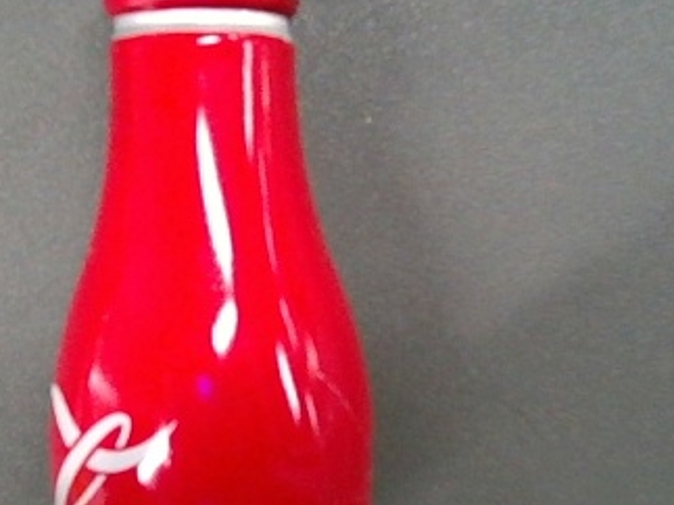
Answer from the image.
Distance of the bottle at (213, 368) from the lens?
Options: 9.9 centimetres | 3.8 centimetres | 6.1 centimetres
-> 9.9 centimetres
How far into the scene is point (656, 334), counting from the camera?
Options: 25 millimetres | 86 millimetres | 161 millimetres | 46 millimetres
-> 161 millimetres
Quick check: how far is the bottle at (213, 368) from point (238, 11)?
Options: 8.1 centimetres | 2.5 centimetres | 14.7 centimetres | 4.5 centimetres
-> 4.5 centimetres
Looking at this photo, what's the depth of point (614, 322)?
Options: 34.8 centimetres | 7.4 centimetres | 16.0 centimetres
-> 16.0 centimetres
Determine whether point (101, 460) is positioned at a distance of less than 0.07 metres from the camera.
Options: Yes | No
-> No
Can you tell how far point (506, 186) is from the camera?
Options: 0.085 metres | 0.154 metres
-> 0.154 metres
